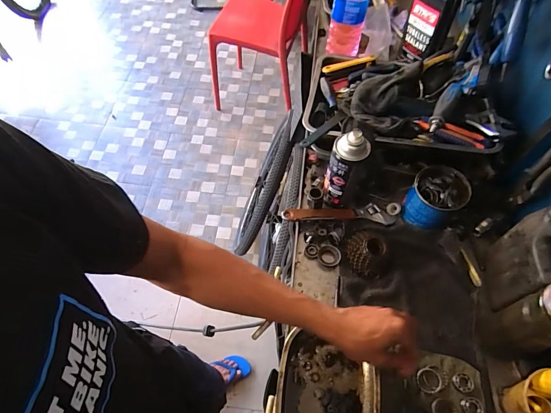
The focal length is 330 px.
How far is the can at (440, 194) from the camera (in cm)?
65.5
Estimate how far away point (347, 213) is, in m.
0.66
